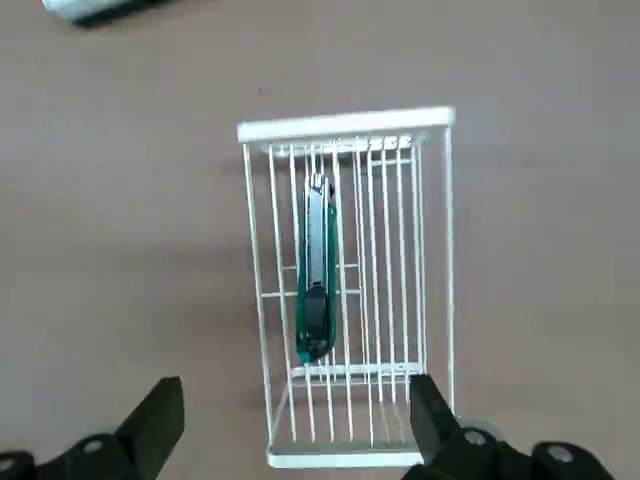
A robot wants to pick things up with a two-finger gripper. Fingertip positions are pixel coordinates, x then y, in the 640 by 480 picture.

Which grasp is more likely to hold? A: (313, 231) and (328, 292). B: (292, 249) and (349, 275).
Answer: B

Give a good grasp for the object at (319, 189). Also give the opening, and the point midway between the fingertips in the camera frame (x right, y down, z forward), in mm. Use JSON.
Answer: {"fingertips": [[289, 267], [346, 268]], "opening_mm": 59, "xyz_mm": [-4, 28, 408]}

